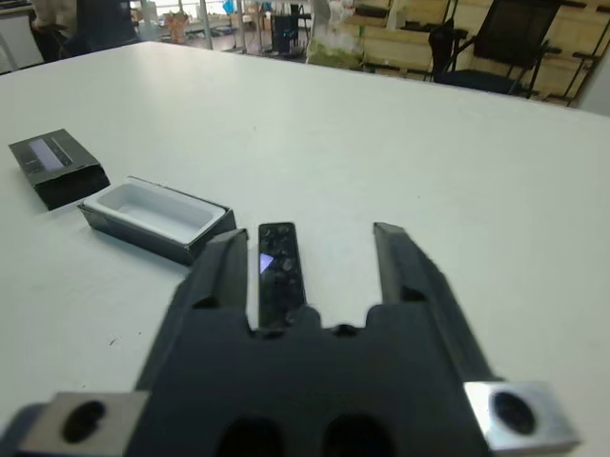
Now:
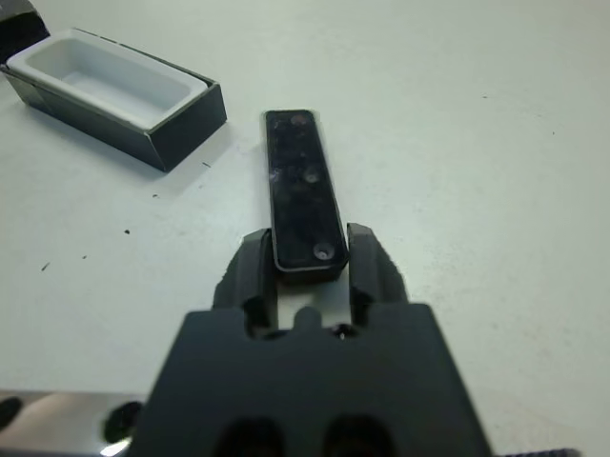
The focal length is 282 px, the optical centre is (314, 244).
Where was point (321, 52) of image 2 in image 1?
[302, 176]
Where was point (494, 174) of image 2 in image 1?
[431, 252]
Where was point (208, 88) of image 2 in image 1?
[225, 212]
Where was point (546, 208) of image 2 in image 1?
[472, 272]
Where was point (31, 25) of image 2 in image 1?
[97, 174]
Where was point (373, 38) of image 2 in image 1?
[339, 163]
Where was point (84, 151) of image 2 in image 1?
[137, 260]
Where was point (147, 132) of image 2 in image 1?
[186, 246]
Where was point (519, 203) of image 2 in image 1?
[452, 271]
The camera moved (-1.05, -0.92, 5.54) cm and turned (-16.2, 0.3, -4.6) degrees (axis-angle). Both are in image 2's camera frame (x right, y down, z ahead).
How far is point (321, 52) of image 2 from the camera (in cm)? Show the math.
Match in image 1: (302, 176)
Lens distortion: small
Without the rotation = (302, 176) rotated by (16.2, -0.3, 4.6) degrees = (309, 82)
Parallax in y = 82 - 52 = 30 px
Pixels from centre = 82 - 244 = -162 px
Depth = (focal length * move down - pixels from centre * move ahead) / parallax = (282 * (-0.92) - (-162) * 5.54) / 30 = (-259.44 - (-897.48)) / 30 = 638.04 / 30 = 21.3 cm
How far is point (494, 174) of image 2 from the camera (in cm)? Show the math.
Match in image 1: (431, 252)
Lens distortion: small
Without the rotation = (431, 252) rotated by (16.2, -0.3, 4.6) degrees = (435, 181)
Parallax in x = 435 - 494 = -59 px
Pixels from centre = 435 - 314 = 121 px
Depth = (focal length * move right - pixels from centre * move ahead) / parallax = (282 * (-1.05) - 121 * 5.54) / (-59) = (-296.1 - 670.34) / (-59) = -966.44 / (-59) = 16.4 cm
